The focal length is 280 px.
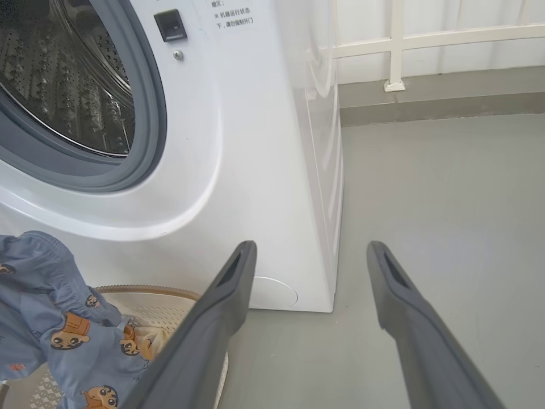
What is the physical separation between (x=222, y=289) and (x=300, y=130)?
197 mm

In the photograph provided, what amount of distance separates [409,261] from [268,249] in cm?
30.5

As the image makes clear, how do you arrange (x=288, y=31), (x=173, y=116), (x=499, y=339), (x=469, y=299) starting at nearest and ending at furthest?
(x=288, y=31) < (x=173, y=116) < (x=499, y=339) < (x=469, y=299)

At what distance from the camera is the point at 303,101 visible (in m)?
0.257

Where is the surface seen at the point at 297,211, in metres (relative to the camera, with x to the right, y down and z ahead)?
(0.028, 0.008, 0.310)

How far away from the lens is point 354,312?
46.9cm

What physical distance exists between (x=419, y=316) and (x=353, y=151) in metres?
0.829

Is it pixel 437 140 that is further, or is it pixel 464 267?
pixel 437 140

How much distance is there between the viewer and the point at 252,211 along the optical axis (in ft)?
1.077

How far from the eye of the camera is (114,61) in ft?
1.980

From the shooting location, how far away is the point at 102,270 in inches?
20.44

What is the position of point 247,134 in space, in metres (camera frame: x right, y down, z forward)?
(-0.023, -0.063, 0.261)

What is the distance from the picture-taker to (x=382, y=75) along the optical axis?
967 mm

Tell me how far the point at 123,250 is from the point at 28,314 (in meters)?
0.181

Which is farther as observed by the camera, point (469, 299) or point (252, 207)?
point (469, 299)

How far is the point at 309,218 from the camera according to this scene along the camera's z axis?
31.4 centimetres

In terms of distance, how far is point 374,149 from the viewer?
82.8cm

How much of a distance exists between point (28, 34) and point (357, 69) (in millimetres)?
887

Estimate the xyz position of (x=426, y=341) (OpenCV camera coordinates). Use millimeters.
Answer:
(36, 32, 62)

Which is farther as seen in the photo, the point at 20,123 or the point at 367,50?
the point at 367,50

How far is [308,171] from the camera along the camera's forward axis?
10.96 inches

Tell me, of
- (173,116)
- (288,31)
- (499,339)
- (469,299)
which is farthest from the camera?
(469,299)

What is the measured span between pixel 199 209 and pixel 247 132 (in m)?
0.133
